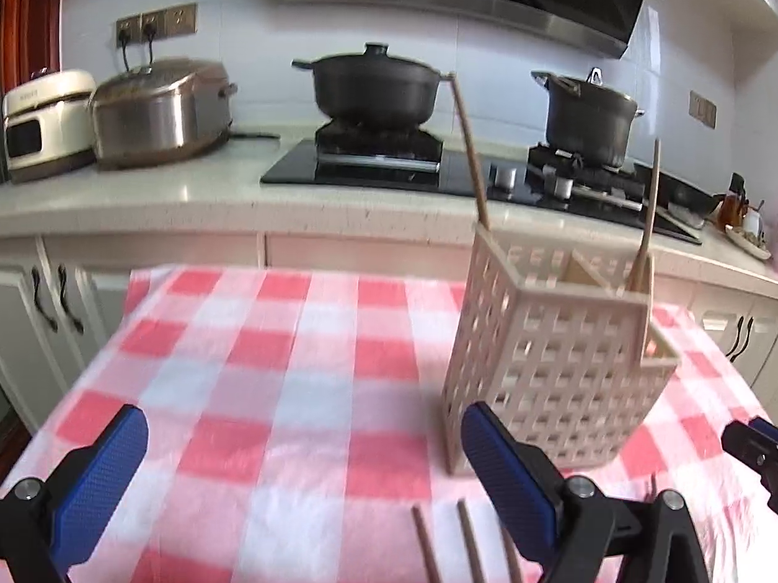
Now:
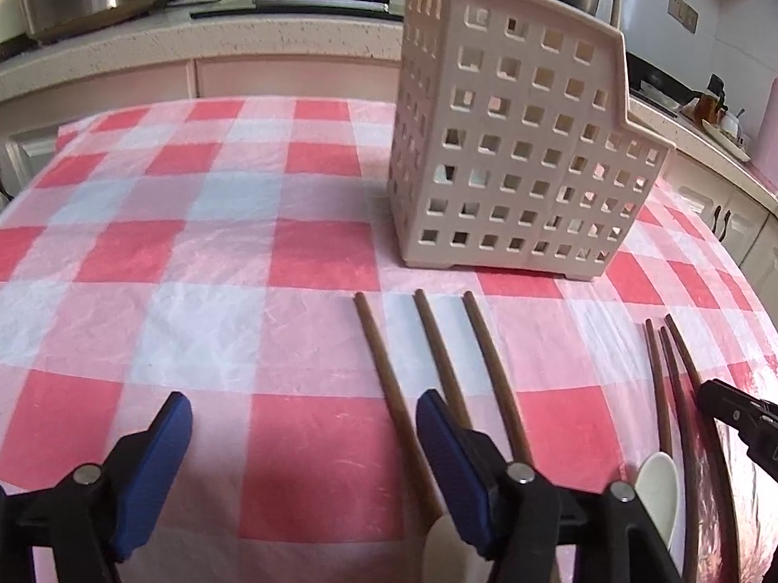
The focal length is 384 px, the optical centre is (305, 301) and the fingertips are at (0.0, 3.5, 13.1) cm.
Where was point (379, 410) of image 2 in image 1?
out of view
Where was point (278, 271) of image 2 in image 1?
[353, 483]
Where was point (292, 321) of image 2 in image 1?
[365, 529]
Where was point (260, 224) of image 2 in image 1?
[336, 435]
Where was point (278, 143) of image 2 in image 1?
[346, 338]
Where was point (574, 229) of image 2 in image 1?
[590, 439]
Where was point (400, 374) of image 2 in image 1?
[442, 569]
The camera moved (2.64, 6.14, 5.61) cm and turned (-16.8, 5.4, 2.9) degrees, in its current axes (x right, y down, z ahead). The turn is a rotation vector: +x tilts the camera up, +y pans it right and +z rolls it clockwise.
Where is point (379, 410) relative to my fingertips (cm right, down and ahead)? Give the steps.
Same point in image 1: out of view, so can't triangulate
Depth ~ 14.5 cm
Right of the camera ~ 2.9 cm
Down from the camera ~ 4.3 cm
Offset = (right, down, depth) - fingertips = (2.9, 4.3, 14.5) - (0.0, 3.5, 13.1) = (2.9, 0.8, 1.4) cm
Between the fingers? maybe
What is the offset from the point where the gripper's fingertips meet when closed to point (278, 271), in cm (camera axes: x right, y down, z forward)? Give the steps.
Same point in image 1: (353, 483)
Lens distortion: too large to triangulate
Depth ~ 19.7 cm
Right of the camera = (x - centre x) * depth / focal length = (278 - 305) * 19.7 / 384 = -1.4 cm
Down from the camera = (y - centre y) * depth / focal length = (271 - 301) * 19.7 / 384 = -1.5 cm
Offset = (right, down, depth) - fingertips = (-1.4, -1.5, 19.7) - (0.0, 3.5, 13.1) = (-1.4, -5.0, 6.6) cm
Between the fingers? no
